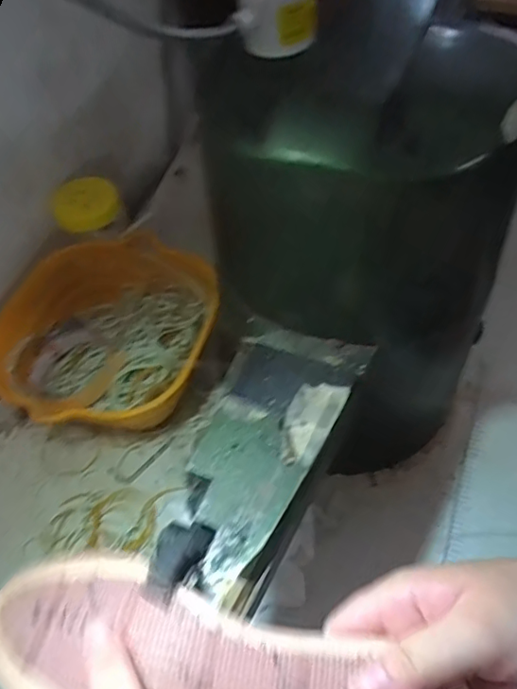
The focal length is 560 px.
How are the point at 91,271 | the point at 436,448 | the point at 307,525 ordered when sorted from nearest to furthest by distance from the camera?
the point at 307,525
the point at 436,448
the point at 91,271

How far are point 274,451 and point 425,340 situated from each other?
0.235 metres

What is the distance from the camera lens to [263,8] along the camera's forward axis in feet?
0.949

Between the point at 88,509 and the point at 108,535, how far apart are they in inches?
1.20

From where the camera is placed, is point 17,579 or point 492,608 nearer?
point 492,608

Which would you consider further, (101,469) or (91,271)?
(91,271)

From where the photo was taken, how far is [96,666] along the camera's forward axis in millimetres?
240

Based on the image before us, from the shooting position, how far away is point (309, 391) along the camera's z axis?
0.346m

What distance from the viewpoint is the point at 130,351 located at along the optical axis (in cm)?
51.6

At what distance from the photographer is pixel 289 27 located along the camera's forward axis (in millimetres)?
295

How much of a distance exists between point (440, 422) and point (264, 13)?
1.285 ft

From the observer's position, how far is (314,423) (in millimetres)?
332

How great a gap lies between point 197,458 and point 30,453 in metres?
0.277

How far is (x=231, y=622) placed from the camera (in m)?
0.264

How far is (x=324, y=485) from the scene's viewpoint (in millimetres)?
488

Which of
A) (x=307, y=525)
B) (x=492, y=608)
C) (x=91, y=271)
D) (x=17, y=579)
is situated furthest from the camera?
(x=91, y=271)

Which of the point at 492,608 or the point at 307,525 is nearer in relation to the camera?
the point at 492,608

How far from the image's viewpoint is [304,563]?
45.0 cm

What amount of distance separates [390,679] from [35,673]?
6.51 inches

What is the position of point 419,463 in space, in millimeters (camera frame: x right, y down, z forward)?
(147, 109, 507)

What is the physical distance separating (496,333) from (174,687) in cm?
43.2

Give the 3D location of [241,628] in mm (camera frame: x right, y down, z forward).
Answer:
(-8, 136, 263)

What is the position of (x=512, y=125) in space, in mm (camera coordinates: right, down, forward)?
(122, -105, 271)
